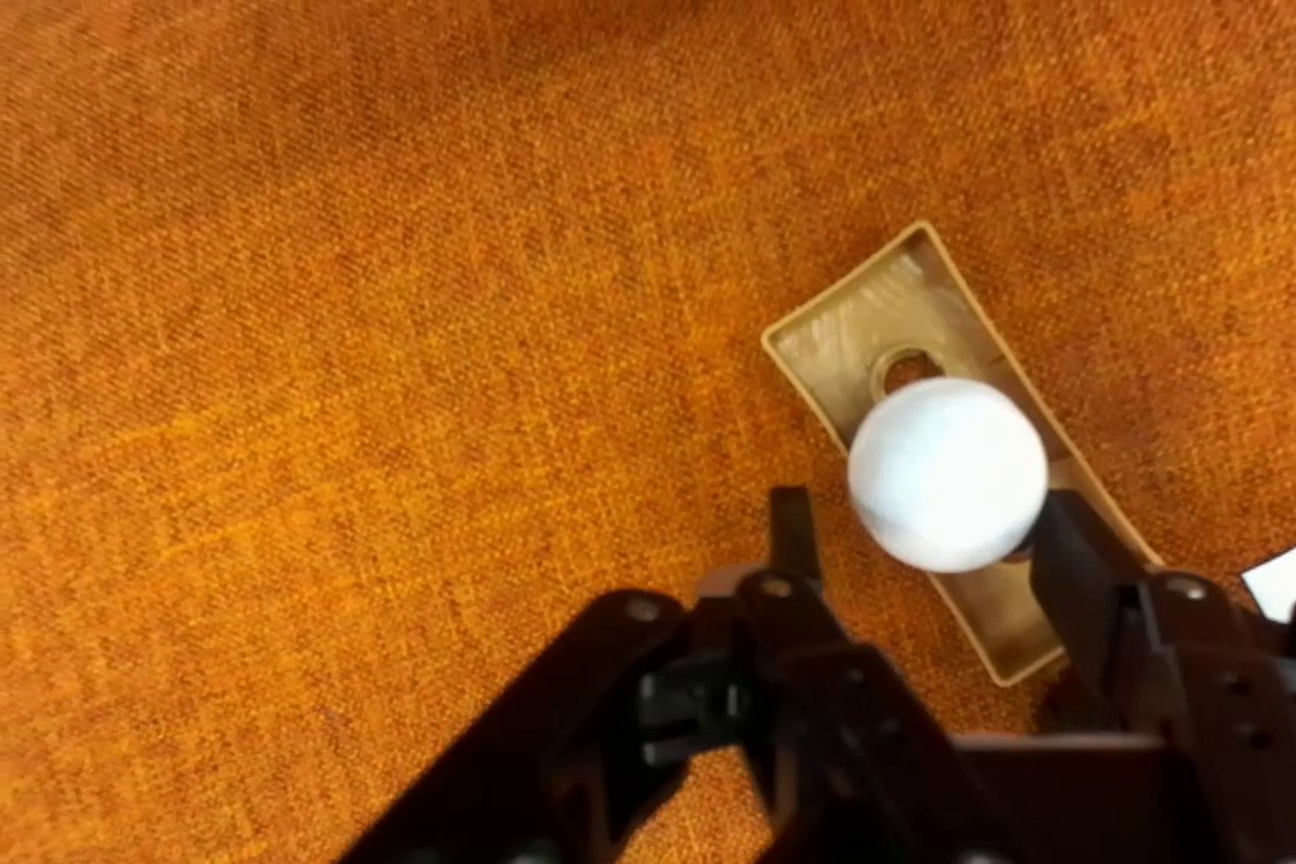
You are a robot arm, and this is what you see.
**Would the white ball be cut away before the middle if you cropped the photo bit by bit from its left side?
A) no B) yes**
A

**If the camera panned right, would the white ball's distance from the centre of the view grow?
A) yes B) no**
B

